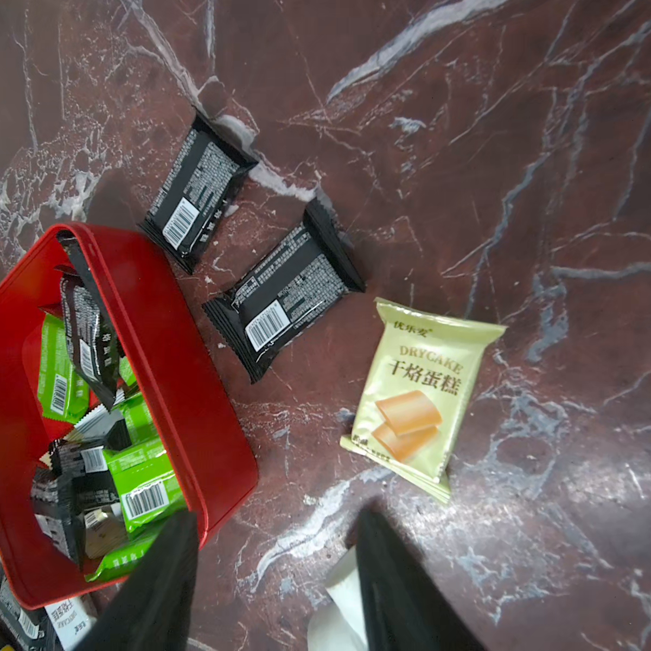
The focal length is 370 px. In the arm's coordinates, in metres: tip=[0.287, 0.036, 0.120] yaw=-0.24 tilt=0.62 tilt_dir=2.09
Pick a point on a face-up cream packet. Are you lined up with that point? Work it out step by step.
Face-up cream packet: at (430, 349)
Spot straight below the gripper: (362, 425)
Error right in the image ≈ 0.031 m
Error up in the image ≈ 0.036 m
Image right, in the arm's axes = (cos(yaw), sin(yaw)) = (cos(-0.24), sin(-0.24)) = (0.971, -0.238)
Image up, in the arm's axes = (-sin(yaw), cos(yaw)) = (0.238, 0.971)
Move = error right * image right + error up * image up = 0.031 * (0.971, -0.238) + 0.036 * (0.238, 0.971) = (0.039, 0.028) m
Goal = tip + move = (0.287, 0.036) + (0.039, 0.028) = (0.326, 0.064) m
Length of the move = sqrt(0.039^2 + 0.028^2) = 0.048 m
Lined up (within 0.02 m)? 0.048 >= 0.02, so no
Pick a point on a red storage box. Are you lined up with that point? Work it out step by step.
Red storage box: at (7, 432)
Spot straight below the gripper: (362, 425)
Error right in the image ≈ -0.278 m
Error up in the image ≈ -0.041 m
Image right, in the arm's axes = (cos(yaw), sin(yaw)) = (cos(-0.24), sin(-0.24)) = (0.971, -0.238)
Image up, in the arm's axes = (-sin(yaw), cos(yaw)) = (0.238, 0.971)
Move = error right * image right + error up * image up = -0.278 * (0.971, -0.238) + (-0.041) * (0.238, 0.971) = (-0.280, 0.026) m
Goal = tip + move = (0.287, 0.036) + (-0.280, 0.026) = (0.007, 0.062) m
Length of the move = sqrt((-0.280)^2 + 0.026^2) = 0.281 m
Lined up (within 0.02 m)? 0.281 >= 0.02, so no
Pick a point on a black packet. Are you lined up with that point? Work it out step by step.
Black packet: at (307, 272)
Spot straight below the gripper: (362, 425)
Error right in the image ≈ -0.029 m
Error up in the image ≈ 0.071 m
Image right, in the arm's axes = (cos(yaw), sin(yaw)) = (cos(-0.24), sin(-0.24)) = (0.971, -0.238)
Image up, in the arm's axes = (-sin(yaw), cos(yaw)) = (0.238, 0.971)
Move = error right * image right + error up * image up = -0.029 * (0.971, -0.238) + 0.071 * (0.238, 0.971) = (-0.011, 0.076) m
Goal = tip + move = (0.287, 0.036) + (-0.011, 0.076) = (0.276, 0.112) m
Length of the move = sqrt((-0.011)^2 + 0.076^2) = 0.077 m
Lined up (within 0.02 m)? 0.077 >= 0.02, so no
